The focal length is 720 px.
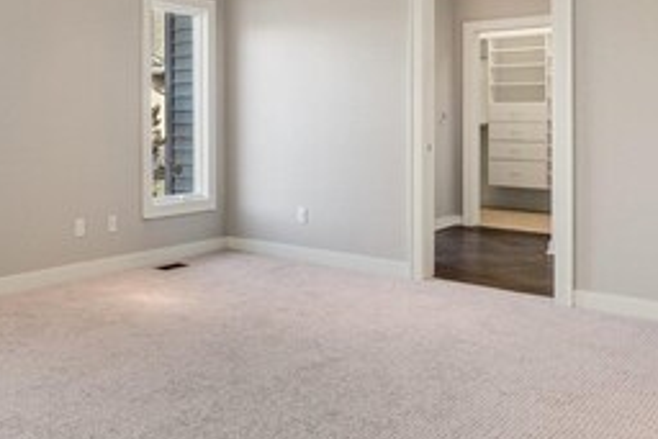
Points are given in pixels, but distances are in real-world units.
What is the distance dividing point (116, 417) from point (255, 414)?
559 millimetres

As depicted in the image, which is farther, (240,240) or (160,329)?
(240,240)

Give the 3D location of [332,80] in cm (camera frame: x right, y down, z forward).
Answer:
(0, -112, 583)

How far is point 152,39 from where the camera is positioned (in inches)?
228

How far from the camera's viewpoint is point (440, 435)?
3038 millimetres

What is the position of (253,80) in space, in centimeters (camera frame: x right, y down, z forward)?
(-68, -122, 623)

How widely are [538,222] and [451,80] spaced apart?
1.81m

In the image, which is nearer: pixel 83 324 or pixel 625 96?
pixel 83 324

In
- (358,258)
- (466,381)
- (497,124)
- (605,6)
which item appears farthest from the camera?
(497,124)

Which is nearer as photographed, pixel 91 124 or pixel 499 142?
pixel 91 124

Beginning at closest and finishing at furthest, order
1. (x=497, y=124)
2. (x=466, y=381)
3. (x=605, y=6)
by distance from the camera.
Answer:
1. (x=466, y=381)
2. (x=605, y=6)
3. (x=497, y=124)

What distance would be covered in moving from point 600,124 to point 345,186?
5.89 feet

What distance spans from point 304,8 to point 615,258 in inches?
111

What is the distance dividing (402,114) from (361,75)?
0.45 metres

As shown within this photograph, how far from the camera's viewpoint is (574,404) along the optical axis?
11.5 feet

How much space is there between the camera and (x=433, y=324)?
456 cm

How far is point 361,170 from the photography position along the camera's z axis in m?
5.79

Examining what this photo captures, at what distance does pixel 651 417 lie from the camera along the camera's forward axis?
11.3ft

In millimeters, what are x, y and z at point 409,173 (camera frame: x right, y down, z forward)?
(533, -367, 5577)

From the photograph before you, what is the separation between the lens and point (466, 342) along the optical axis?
168 inches

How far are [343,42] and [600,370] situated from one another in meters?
2.96

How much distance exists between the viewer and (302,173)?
607 cm

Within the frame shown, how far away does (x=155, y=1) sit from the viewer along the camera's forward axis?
5569mm
